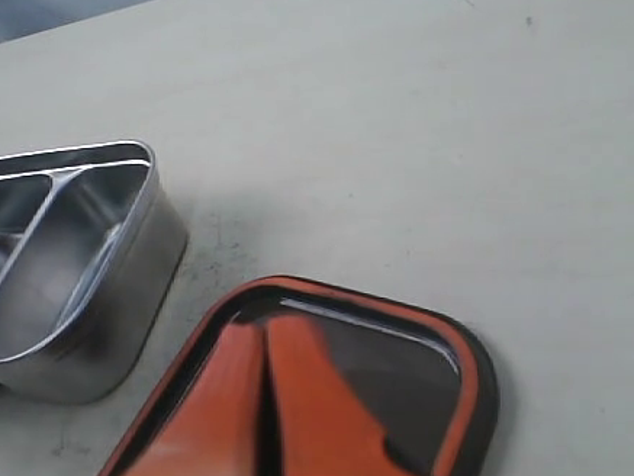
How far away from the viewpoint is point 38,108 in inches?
25.09

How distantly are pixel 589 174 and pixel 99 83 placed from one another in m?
0.436

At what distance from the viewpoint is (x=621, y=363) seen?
0.940 ft

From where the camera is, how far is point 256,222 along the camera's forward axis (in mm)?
417

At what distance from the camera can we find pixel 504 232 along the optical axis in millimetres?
346

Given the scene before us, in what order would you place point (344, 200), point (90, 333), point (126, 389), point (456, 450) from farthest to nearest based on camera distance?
point (344, 200) → point (126, 389) → point (90, 333) → point (456, 450)

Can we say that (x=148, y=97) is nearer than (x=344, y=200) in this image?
No

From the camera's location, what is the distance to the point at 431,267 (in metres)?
0.349

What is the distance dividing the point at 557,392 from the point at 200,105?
0.341 m

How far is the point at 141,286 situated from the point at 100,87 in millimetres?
304

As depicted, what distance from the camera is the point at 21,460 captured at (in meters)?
0.365

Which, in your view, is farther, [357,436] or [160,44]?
[160,44]

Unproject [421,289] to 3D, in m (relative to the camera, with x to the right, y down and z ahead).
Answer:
(0.049, 0.024, 0.343)

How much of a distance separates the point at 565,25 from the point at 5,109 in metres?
0.503

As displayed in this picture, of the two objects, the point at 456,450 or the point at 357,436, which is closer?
the point at 357,436

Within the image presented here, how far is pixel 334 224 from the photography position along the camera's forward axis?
392 mm

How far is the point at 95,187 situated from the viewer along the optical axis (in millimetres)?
440

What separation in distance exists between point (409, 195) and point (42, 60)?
490mm

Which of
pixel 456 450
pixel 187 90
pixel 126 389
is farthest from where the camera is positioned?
pixel 187 90

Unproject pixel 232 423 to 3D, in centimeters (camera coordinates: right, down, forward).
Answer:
(-1.0, 2.2, 8.6)

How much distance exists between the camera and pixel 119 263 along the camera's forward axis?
1.144 ft

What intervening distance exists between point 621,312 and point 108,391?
0.242 m

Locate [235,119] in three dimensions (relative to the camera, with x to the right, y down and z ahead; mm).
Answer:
(-57, -84, 499)
